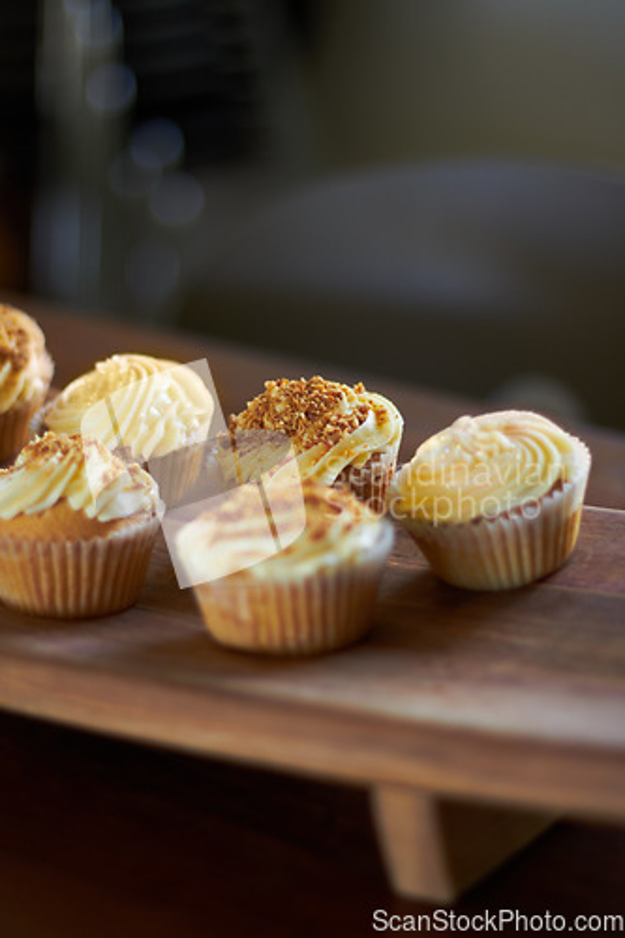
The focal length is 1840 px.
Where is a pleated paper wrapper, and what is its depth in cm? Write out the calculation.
Location: (505, 541)
Endpoints: (428, 559), (579, 522)
Span in pixels = √((579 - 428)² + (559 - 522)²) = 155 px
Real span ≈ 5.5 cm
Distance = focal length · real span / span in pixels = 1840 · 5.5 / 155 = 65.3 cm
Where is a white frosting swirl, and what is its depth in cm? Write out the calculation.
Location: (280, 533)
Endpoints: (177, 544), (387, 522)
Span in pixels = √((387 - 177)² + (544 - 522)²) = 211 px
Real span ≈ 7.1 cm
Distance = focal length · real span / span in pixels = 1840 · 7.1 / 211 = 61.9 cm
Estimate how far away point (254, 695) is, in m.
0.559
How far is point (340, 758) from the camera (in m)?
0.541
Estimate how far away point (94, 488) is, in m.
0.677
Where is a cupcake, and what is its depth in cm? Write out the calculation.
Location: (286, 567)
Endpoints: (186, 569), (383, 563)
Span in pixels = √((383 - 186)² + (569 - 563)²) = 197 px
Real span ≈ 6.6 cm
Distance = focal length · real span / span in pixels = 1840 · 6.6 / 197 = 61.6 cm
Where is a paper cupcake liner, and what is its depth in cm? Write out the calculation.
Location: (295, 608)
Endpoints: (205, 623), (376, 593)
Span in pixels = √((376 - 205)² + (623 - 593)²) = 174 px
Real span ≈ 5.7 cm
Distance = focal length · real span / span in pixels = 1840 · 5.7 / 174 = 60.3 cm
